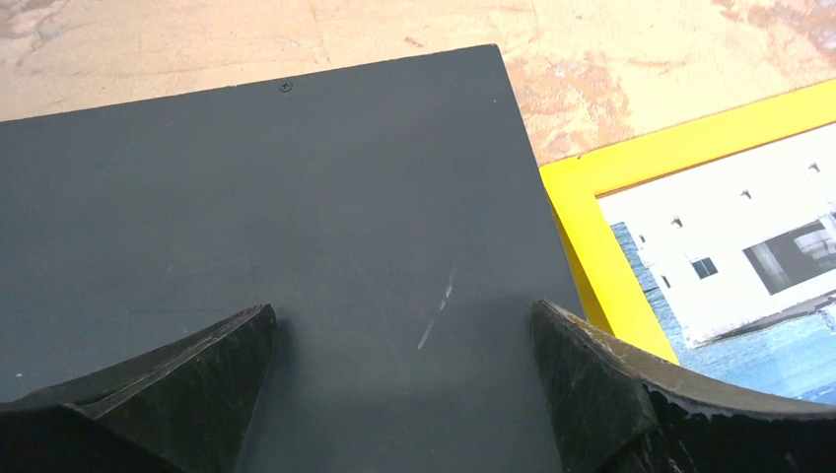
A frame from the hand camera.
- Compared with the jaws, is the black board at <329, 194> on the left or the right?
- Left.
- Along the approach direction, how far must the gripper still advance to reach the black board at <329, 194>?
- The black board at <329, 194>: 4.8 cm.
